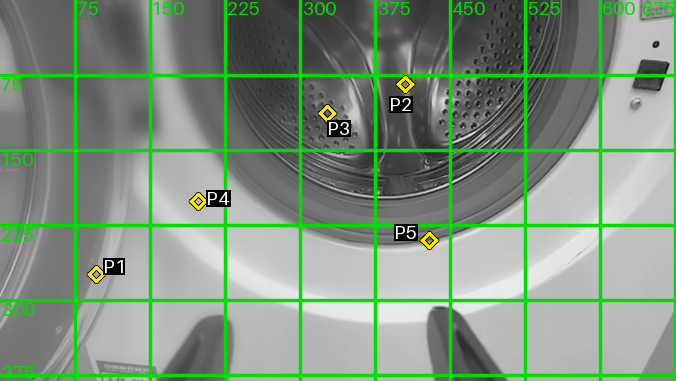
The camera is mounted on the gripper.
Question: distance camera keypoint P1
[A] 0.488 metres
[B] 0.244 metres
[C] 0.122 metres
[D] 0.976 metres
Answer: B

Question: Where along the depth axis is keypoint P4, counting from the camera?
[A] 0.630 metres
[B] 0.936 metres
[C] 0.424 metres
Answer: C

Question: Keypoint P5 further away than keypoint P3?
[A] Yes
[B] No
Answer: B

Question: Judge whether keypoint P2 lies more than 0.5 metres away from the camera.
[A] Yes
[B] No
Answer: A

